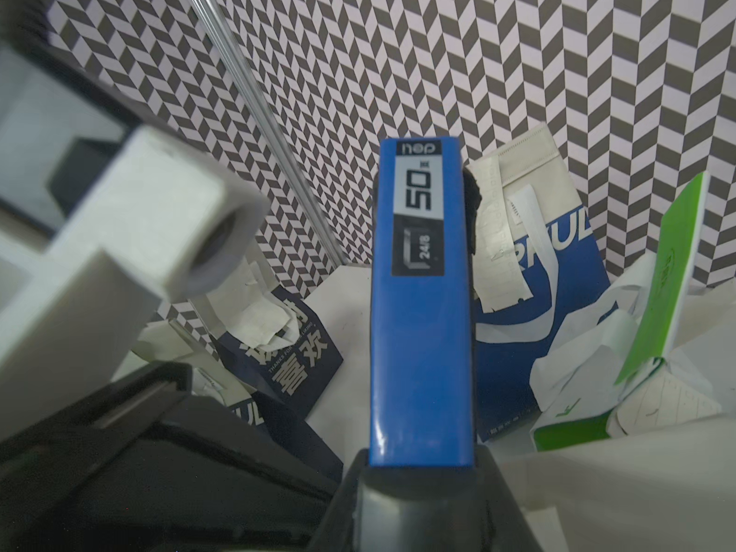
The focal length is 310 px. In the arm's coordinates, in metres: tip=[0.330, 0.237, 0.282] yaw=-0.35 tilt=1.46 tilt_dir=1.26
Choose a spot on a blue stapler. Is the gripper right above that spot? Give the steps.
Blue stapler: pixel (420, 307)
Where the gripper would land: (415, 463)
Gap right in the picture ≈ 0.015 m
Gap up in the picture ≈ 0.010 m
Picture right, in the arm's axes = (cos(yaw), sin(yaw)) = (cos(-0.35), sin(-0.35)) = (0.939, -0.343)
Picture up, in the arm's axes = (-sin(yaw), cos(yaw)) = (0.343, 0.939)
Move = gap right × picture right + gap up × picture up = 0.015 × (0.939, -0.343) + 0.010 × (0.343, 0.939) = (0.018, 0.004) m
Goal = tip + move = (0.330, 0.237) + (0.018, 0.004) = (0.348, 0.241) m
Length of the move = √(0.018² + 0.004²) = 0.018 m
Lined up (within 0.02 m)? 0.018 < 0.02, so yes
